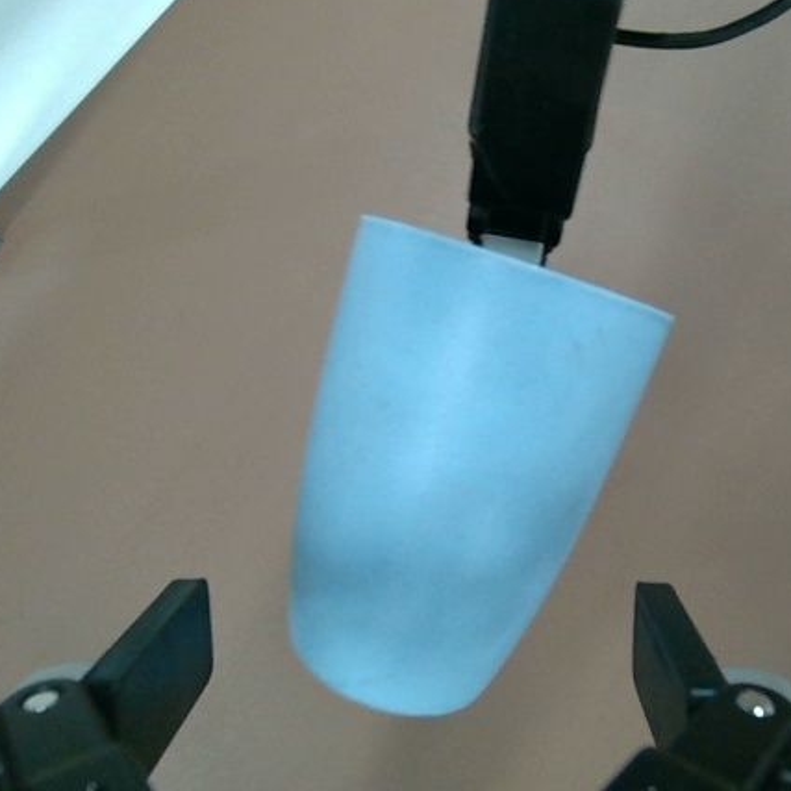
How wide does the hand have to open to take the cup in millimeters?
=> 72mm
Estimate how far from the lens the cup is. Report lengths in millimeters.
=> 152mm
